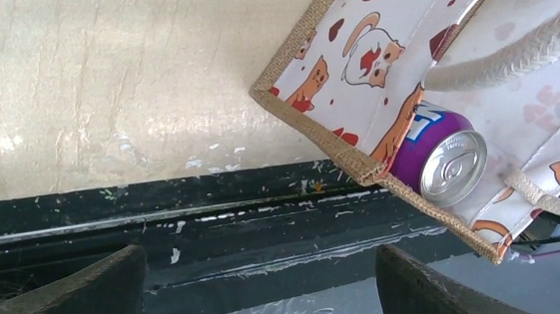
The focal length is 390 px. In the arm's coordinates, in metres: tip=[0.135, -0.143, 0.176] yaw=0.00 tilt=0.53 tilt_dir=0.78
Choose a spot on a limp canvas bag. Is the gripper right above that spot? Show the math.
Limp canvas bag: at (410, 24)
Going straight down, the gripper lands at: (182, 127)
Gap right in the image ≈ 0.092 m
Gap up in the image ≈ 0.077 m
Image right, in the arm's axes = (cos(yaw), sin(yaw)) = (cos(0.00), sin(0.00)) = (1.000, 0.000)
Image up, in the arm's axes = (-sin(yaw), cos(yaw)) = (0.000, 1.000)
Move = gap right × image right + gap up × image up = 0.092 × (1.000, 0.000) + 0.077 × (0.000, 1.000) = (0.092, 0.077) m
Target = tip + move = (0.135, -0.143) + (0.092, 0.077) = (0.227, -0.066) m
Distance to move = √(0.092² + 0.077²) = 0.120 m
Lined up (within 0.02 m)? 0.120 ≥ 0.02, so no
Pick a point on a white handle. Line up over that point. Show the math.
White handle: at (514, 179)
Going straight down, the gripper lands at: (182, 127)
Gap right in the image ≈ 0.186 m
Gap up in the image ≈ -0.017 m
Image right, in the arm's axes = (cos(yaw), sin(yaw)) = (cos(0.00), sin(0.00)) = (1.000, 0.000)
Image up, in the arm's axes = (-sin(yaw), cos(yaw)) = (0.000, 1.000)
Move = gap right × image right + gap up × image up = 0.186 × (1.000, 0.000) + (-0.017) × (0.000, 1.000) = (0.186, -0.017) m
Target = tip + move = (0.135, -0.143) + (0.186, -0.017) = (0.321, -0.160) m
Distance to move = √(0.186² + (-0.017)²) = 0.187 m
Lined up already (within 0.02 m)? 0.187 ≥ 0.02, so no
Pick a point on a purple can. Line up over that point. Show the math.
Purple can: at (441, 157)
Going straight down, the gripper lands at: (182, 127)
Gap right in the image ≈ 0.137 m
Gap up in the image ≈ 0.000 m
Image right, in the arm's axes = (cos(yaw), sin(yaw)) = (cos(0.00), sin(0.00)) = (1.000, 0.000)
Image up, in the arm's axes = (-sin(yaw), cos(yaw)) = (0.000, 1.000)
Move = gap right × image right + gap up × image up = 0.137 × (1.000, 0.000) + 0.000 × (0.000, 1.000) = (0.137, 0.000) m
Target = tip + move = (0.135, -0.143) + (0.137, 0.000) = (0.272, -0.143) m
Distance to move = √(0.137² + 0.000²) = 0.137 m
Lined up already (within 0.02 m)? 0.137 ≥ 0.02, so no
